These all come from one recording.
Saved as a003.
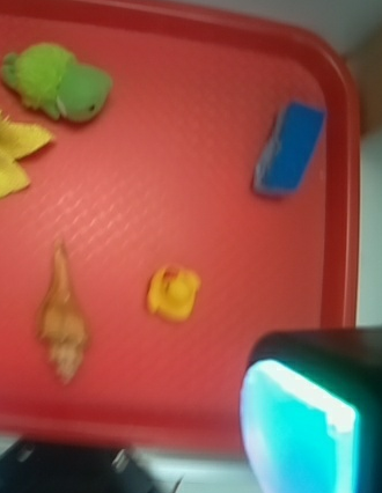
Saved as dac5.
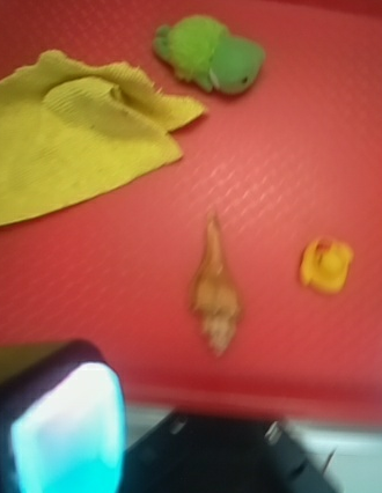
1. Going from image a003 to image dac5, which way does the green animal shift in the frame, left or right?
right
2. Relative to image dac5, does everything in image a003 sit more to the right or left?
left
